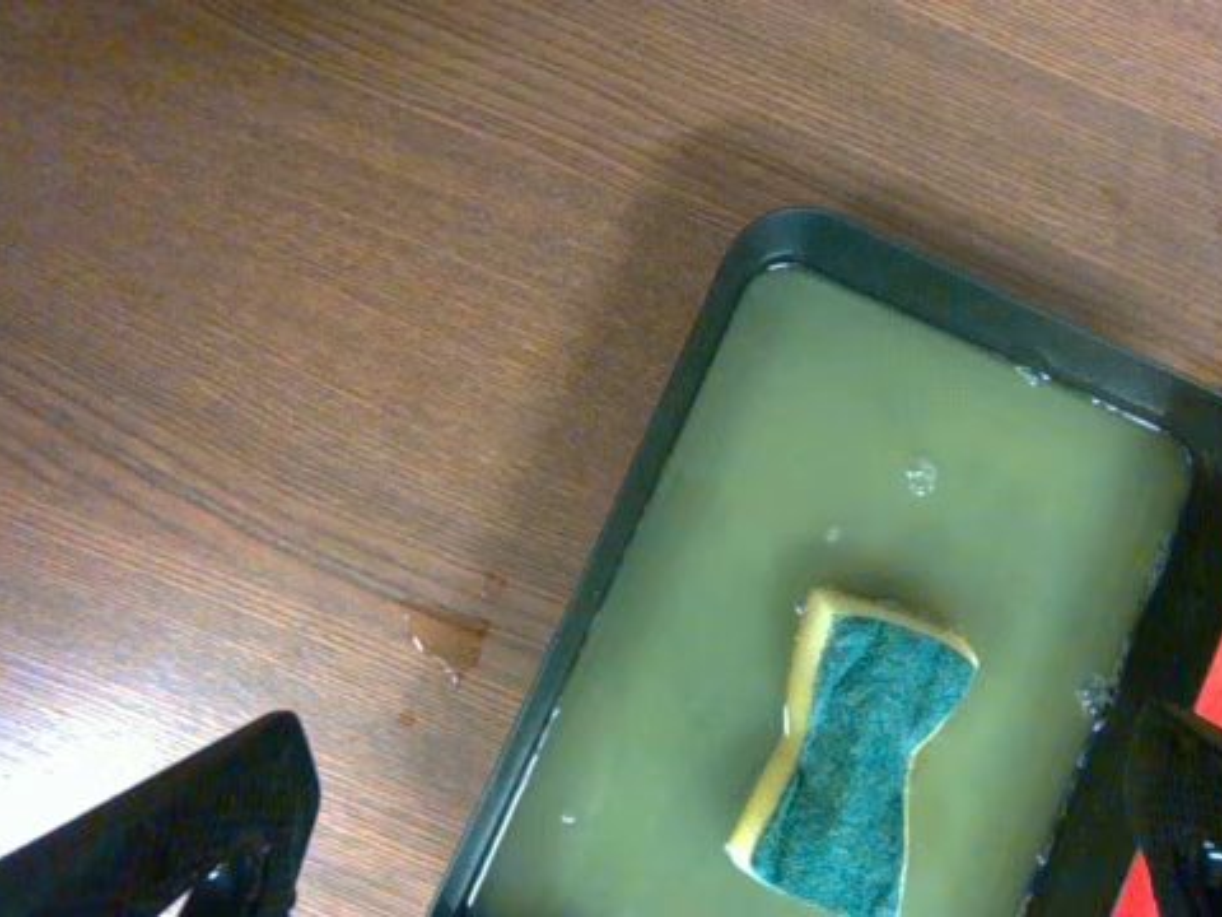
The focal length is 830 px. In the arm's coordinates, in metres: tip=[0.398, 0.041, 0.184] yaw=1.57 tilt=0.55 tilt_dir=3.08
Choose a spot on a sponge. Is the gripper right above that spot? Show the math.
Sponge: pixel (882, 676)
Where the gripper would land: (703, 608)
Offset right in the picture ≈ 0.055 m
Offset up in the picture ≈ -0.018 m
Picture right, in the arm's axes = (cos(yaw), sin(yaw)) = (cos(1.57), sin(1.57)) = (0.001, 1.000)
Picture up, in the arm's axes = (-sin(yaw), cos(yaw)) = (-1.000, 0.001)
Move = offset right · picture right + offset up · picture up = 0.055 · (0.001, 1.000) + (-0.018) · (-1.000, 0.001) = (0.018, 0.055) m
Goal = tip + move = (0.398, 0.041) + (0.018, 0.055) = (0.416, 0.096) m
Distance to move = √(0.018² + 0.055²) = 0.058 m
Lined up (within 0.02 m)? 0.058 ≥ 0.02, so no
